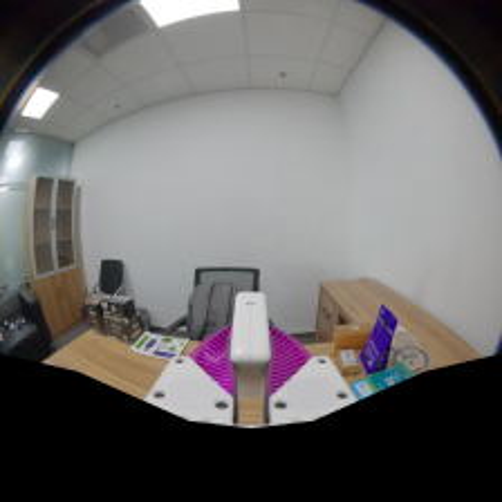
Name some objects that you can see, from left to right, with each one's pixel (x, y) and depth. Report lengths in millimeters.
1. stacked cardboard box: [93, 312], 543 mm
2. black office chair: [110, 281], 1671 mm
3. gray backpack: [209, 303], 1039 mm
4. black office chair: [222, 279], 1203 mm
5. small brown cardboard box: [346, 337], 529 mm
6. teal packet: [368, 386], 333 mm
7. purple box: [375, 355], 405 mm

